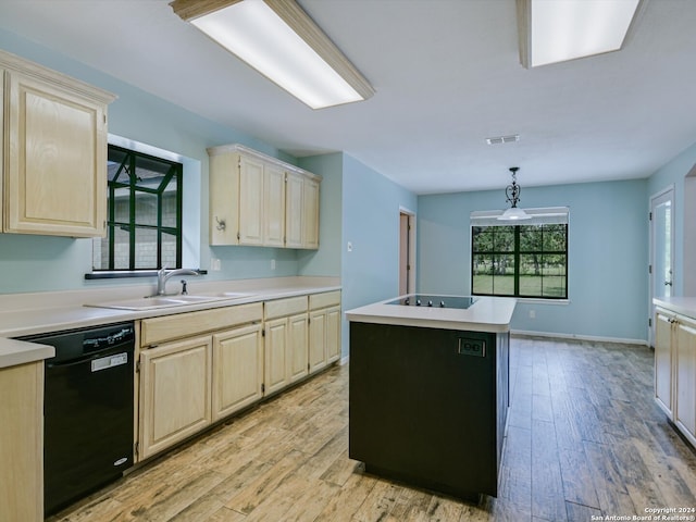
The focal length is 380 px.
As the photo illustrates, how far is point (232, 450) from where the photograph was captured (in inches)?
92.7

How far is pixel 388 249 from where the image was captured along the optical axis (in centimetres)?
545

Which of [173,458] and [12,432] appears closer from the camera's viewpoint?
[12,432]

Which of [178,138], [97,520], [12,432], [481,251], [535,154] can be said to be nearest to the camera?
[12,432]

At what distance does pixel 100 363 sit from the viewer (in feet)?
6.11

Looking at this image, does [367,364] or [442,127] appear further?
[442,127]

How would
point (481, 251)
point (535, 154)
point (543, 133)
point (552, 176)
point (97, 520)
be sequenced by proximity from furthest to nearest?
1. point (481, 251)
2. point (552, 176)
3. point (535, 154)
4. point (543, 133)
5. point (97, 520)

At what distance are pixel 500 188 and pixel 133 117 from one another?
17.5 ft

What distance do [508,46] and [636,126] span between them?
2031 mm

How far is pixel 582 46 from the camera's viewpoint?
6.25 ft

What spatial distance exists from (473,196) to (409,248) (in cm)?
139

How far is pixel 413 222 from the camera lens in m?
6.73

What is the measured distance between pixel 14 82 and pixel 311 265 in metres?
2.98

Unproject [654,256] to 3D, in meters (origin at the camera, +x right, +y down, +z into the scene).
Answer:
(4.13, -0.07, 5.09)

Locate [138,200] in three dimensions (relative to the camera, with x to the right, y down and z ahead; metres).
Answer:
(-1.63, -0.47, 2.94)

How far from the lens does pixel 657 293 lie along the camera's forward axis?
16.3 feet

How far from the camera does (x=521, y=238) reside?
20.2 feet

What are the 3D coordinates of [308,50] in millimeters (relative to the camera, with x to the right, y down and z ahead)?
(-211, -1116, 2002)

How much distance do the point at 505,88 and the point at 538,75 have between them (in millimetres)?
235

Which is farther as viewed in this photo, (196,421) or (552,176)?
(552,176)

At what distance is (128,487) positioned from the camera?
1.96 m

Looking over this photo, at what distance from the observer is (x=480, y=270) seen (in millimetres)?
6434

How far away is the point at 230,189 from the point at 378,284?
2.57 meters
